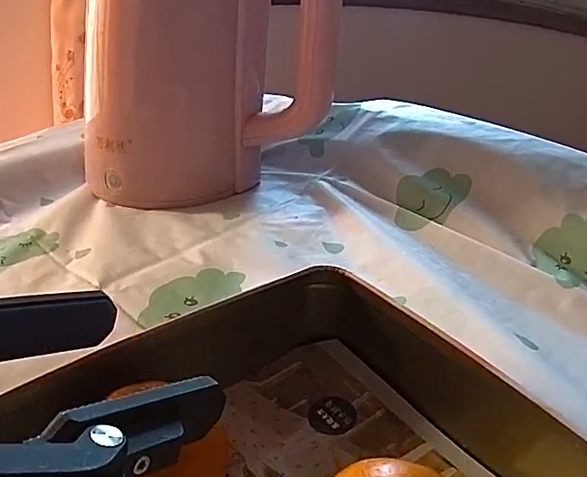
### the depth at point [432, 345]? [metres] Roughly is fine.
0.19 m or so.

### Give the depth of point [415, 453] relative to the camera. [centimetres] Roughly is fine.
19 cm from the camera.

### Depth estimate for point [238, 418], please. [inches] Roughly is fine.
The camera is 8 in from point [238, 418].

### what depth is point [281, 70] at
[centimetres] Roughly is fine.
Maybe 119 cm.

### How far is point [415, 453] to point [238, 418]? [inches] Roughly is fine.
Roughly 3 in in a straight line.

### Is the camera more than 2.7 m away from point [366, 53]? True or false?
False

